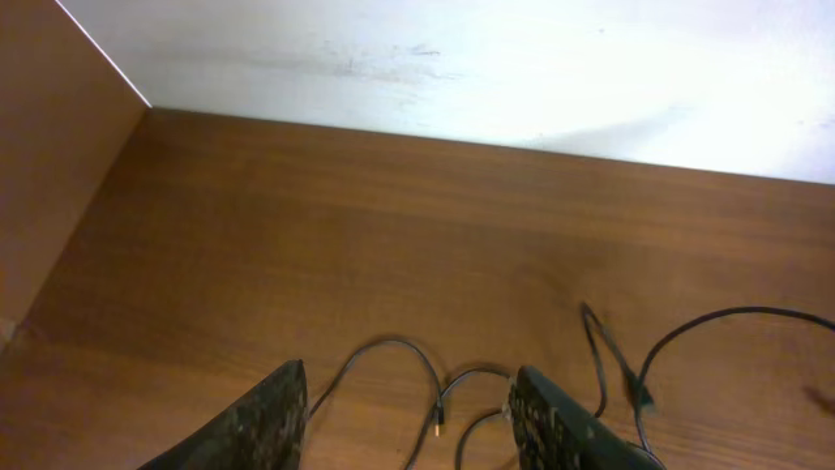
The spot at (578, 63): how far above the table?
17.8 cm

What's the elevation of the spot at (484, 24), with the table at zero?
22.3 cm

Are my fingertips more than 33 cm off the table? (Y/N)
Y

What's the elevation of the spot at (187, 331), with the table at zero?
0.0 cm

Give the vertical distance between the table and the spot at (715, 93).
15.4 cm

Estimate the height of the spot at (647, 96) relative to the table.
13.7 cm

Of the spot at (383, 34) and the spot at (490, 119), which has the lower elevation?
the spot at (490, 119)

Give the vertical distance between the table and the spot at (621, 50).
20.4 cm

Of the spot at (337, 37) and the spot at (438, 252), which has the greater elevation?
the spot at (337, 37)

